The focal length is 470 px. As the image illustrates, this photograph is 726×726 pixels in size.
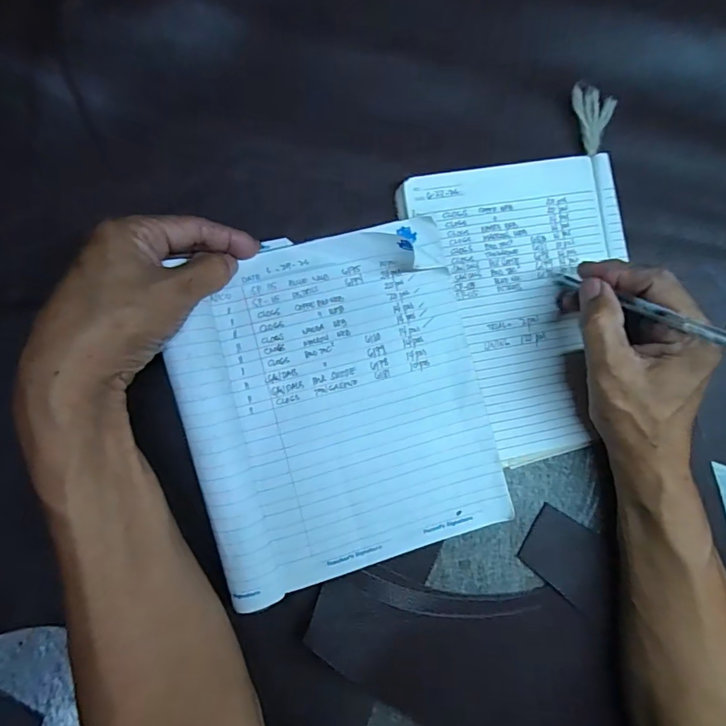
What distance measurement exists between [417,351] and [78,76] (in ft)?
0.903

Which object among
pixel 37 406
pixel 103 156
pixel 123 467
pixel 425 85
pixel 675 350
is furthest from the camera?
pixel 425 85

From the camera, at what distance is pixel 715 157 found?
1.215 feet

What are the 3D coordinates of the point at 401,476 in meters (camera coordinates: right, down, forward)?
(0.025, 0.074, 0.309)

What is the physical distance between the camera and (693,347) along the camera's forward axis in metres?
0.257

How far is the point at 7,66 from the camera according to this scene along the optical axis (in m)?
0.291

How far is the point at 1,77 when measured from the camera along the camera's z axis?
291 millimetres

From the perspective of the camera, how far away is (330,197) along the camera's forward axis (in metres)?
0.331

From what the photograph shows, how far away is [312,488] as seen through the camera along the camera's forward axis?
0.296m

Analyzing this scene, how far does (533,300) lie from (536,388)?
0.061 meters

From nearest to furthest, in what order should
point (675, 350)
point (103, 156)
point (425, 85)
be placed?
1. point (675, 350)
2. point (103, 156)
3. point (425, 85)

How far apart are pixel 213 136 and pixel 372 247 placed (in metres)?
0.135

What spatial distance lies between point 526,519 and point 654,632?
9.3 cm

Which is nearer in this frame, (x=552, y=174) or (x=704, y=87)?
(x=552, y=174)

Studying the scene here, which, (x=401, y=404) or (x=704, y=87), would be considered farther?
(x=704, y=87)

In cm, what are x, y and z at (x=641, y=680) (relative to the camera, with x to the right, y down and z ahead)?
(17.5, 19.9, 29.7)

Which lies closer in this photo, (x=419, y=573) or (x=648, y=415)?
(x=648, y=415)

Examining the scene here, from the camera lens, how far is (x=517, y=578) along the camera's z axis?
32.8 centimetres

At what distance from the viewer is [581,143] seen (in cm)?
33.8

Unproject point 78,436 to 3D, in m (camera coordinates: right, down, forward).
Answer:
(-0.129, 0.033, 0.214)

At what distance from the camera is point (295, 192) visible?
0.330m

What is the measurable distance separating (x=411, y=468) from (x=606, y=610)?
0.171m

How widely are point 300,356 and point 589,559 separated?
246 mm
